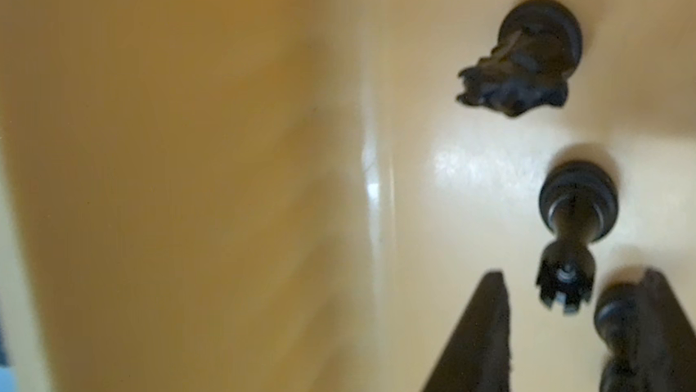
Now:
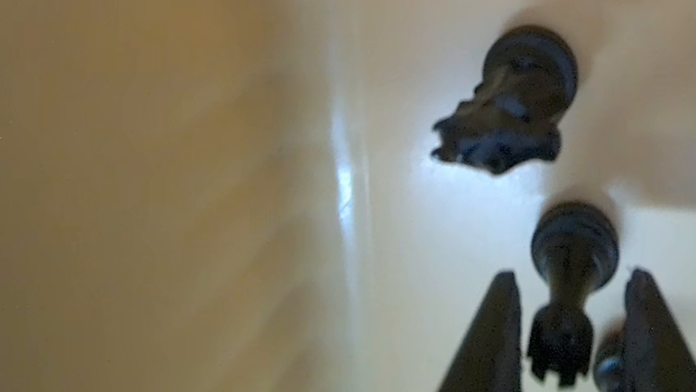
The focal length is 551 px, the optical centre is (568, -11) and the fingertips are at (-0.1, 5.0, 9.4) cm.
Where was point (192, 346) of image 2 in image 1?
[239, 278]
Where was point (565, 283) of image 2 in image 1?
[570, 223]
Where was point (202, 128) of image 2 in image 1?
[252, 83]
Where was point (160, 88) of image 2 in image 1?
[221, 44]
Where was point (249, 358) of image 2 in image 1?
[282, 298]
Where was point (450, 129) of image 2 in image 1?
[472, 77]
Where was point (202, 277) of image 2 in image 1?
[248, 217]
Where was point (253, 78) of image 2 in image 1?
[293, 42]
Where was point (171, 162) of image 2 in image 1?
[227, 110]
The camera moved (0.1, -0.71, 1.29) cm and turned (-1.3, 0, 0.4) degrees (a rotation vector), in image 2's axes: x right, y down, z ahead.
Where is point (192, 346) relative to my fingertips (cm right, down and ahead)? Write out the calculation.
In image 1: (239, 278)
Lens distortion: small
Corrected for the turn = (239, 278) rotated by (1.3, 0, -0.4) degrees = (245, 264)
Parallax in y = 264 − 346 = -82 px
Pixels from centre = 264 − (-11) = 275 px
Depth = (focal length × move down − pixels from centre × move ahead) / parallax = (551 × (-0.71) − 275 × 1.29) / (-82) = (-391.21 − 354.75) / (-82) = -745.96 / (-82) = 9.1 cm
Right of the camera ≈ -6.2 cm
Down from the camera ≈ 5.5 cm
From the fingertips = (right, down, depth) − fingertips = (-6.2, 5.5, 9.1) − (-0.1, 5.0, 9.4) = (-6.1, 0.5, -0.3) cm
Between the fingers? no
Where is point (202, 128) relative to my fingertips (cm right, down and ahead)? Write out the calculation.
In image 1: (252, 83)
Lens distortion: small
Corrected for the turn = (252, 83) rotated by (1.3, 0, -0.4) degrees = (254, 72)
Parallax in y = 72 − 128 = -56 px
Pixels from centre = 72 − (-11) = 83 px
Depth = (focal length × move down − pixels from centre × move ahead) / parallax = (551 × (-0.71) − 83 × 1.29) / (-56) = (-391.21 − 107.07) / (-56) = -498.28 / (-56) = 8.9 cm
Right of the camera = (x − centre x) × depth / focal length = (202 − 568) × 8.9 / 551 = -5.9 cm
Down from the camera = (y − centre y) × depth / focal length = (128 − (-11)) × 8.9 / 551 = 2.2 cm
From the fingertips = (right, down, depth) − fingertips = (-5.9, 2.2, 8.9) − (-0.1, 5.0, 9.4) = (-5.8, -2.8, -0.5) cm
Between the fingers? no
